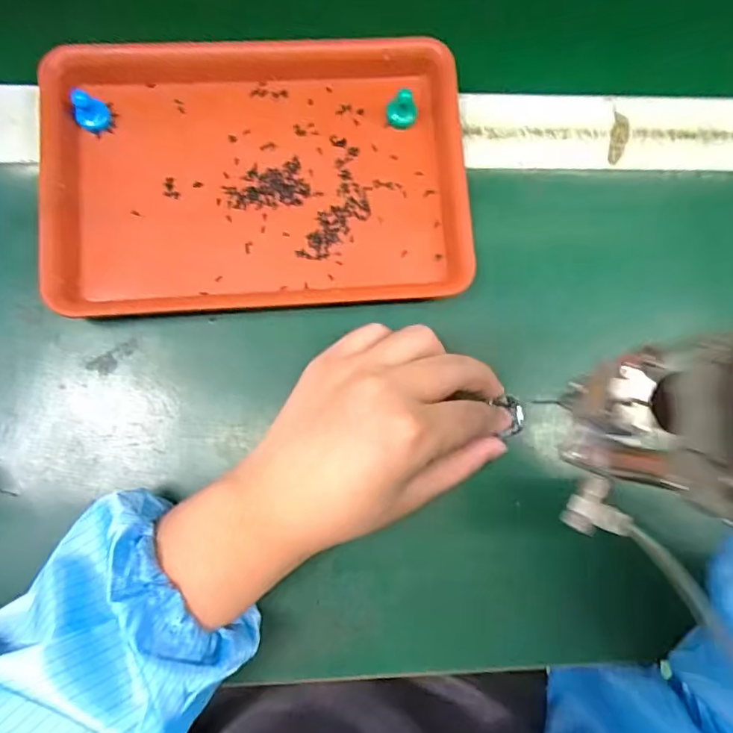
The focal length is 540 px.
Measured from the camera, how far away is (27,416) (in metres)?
0.30

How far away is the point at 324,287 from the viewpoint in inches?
12.68

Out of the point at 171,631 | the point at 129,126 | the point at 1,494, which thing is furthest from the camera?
the point at 129,126

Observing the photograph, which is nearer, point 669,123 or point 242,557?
point 242,557

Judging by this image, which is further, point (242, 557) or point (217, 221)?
point (217, 221)

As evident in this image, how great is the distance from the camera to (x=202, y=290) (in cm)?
31.5

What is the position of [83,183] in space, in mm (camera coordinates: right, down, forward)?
(-164, -106, 316)

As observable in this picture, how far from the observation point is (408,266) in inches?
12.83

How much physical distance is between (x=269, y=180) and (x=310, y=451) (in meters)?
0.17

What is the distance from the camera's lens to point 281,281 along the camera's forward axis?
0.32 m

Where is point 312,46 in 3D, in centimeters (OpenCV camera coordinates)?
(-3.3, -19.6, 33.4)

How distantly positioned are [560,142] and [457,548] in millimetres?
260

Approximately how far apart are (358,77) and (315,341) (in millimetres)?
167

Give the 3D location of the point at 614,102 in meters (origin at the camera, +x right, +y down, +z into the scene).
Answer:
(0.161, -0.171, 0.353)

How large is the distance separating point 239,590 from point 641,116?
370 mm

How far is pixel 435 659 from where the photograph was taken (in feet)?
1.06

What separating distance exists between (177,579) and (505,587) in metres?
0.19

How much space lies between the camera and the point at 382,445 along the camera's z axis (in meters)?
0.24

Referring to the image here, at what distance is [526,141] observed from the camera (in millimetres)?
344

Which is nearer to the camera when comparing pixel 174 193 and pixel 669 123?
pixel 174 193

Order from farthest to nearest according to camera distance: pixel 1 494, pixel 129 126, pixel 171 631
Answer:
pixel 129 126, pixel 1 494, pixel 171 631

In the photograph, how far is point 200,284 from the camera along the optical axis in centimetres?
31.5

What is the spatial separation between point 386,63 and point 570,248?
0.16 metres
